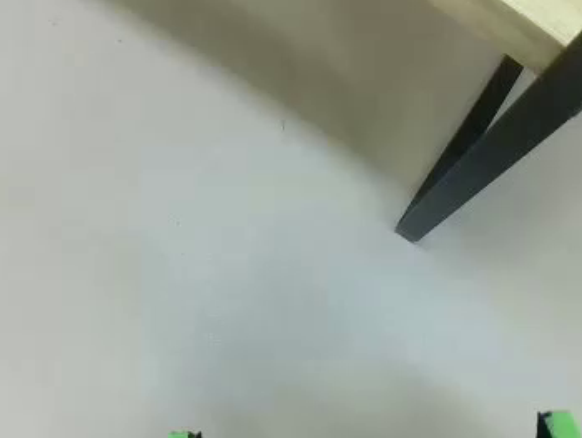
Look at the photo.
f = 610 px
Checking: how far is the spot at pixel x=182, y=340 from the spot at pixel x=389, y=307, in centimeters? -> The 3D distance between the spot at pixel x=182, y=340 and the spot at pixel x=389, y=307 comes to 8.7 cm.
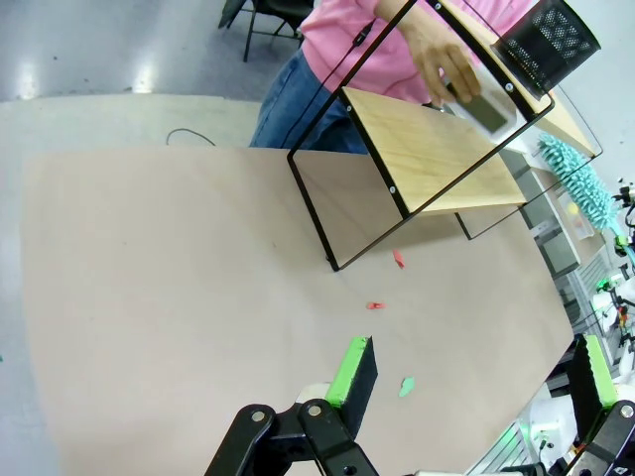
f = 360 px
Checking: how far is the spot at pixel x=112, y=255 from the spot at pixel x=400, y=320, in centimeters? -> The 3D distance between the spot at pixel x=112, y=255 and the spot at pixel x=400, y=320 comes to 41.3 cm.
